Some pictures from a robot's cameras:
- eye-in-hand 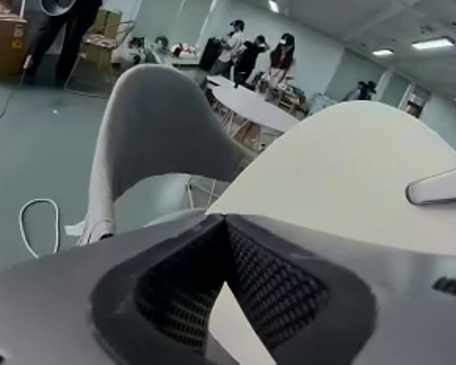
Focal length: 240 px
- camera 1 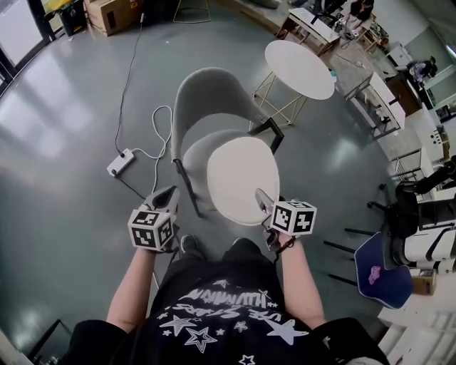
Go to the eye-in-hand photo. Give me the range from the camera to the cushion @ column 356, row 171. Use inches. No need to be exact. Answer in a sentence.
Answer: Its depth is about 10 inches.
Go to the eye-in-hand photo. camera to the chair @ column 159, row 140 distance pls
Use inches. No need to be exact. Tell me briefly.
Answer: Somewhere near 21 inches.
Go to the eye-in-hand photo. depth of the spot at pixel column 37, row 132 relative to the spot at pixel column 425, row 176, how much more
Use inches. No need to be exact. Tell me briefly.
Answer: 38 inches, approximately.
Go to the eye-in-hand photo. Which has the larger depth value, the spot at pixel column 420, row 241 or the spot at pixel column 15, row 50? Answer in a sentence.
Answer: That's the spot at pixel column 15, row 50.
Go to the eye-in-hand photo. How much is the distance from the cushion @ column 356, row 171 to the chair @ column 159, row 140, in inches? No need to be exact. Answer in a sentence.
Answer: My estimate is 16 inches.
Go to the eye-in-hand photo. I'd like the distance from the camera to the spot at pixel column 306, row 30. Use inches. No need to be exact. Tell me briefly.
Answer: Around 170 inches.
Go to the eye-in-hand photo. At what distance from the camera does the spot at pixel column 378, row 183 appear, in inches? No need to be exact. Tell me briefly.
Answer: Around 10 inches.
